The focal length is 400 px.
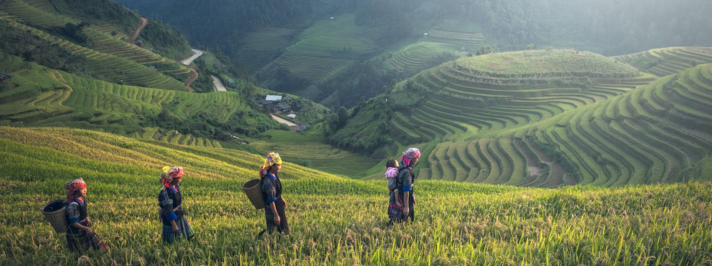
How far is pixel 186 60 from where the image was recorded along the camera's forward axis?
7950 centimetres

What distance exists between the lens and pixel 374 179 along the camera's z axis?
2744cm

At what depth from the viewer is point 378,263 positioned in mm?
4638

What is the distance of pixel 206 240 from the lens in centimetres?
576

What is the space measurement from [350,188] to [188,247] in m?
9.00

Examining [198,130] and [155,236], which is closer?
[155,236]

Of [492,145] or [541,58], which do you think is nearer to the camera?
[492,145]

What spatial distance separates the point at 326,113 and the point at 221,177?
5802cm

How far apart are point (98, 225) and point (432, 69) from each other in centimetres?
4910

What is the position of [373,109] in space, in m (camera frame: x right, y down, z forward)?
(2.15, -2.92, 49.67)

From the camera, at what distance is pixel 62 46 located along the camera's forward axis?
53.4 meters

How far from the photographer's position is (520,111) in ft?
129

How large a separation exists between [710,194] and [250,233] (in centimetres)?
947

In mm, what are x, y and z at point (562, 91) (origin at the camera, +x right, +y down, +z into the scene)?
(21862, -4385, 42117)

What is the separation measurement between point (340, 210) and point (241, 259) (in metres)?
3.93

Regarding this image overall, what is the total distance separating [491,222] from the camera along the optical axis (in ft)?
22.3

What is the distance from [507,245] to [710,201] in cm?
577

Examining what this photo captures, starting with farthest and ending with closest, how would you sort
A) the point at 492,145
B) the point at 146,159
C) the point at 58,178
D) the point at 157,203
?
the point at 492,145 → the point at 146,159 → the point at 58,178 → the point at 157,203

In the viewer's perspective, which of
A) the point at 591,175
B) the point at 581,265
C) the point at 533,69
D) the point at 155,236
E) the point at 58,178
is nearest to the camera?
the point at 581,265

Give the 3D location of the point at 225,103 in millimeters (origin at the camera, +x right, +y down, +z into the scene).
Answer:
(-18042, -4059, 54925)

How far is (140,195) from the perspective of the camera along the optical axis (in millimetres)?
11296

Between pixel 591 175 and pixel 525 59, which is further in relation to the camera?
pixel 525 59

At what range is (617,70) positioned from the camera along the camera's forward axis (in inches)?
1770
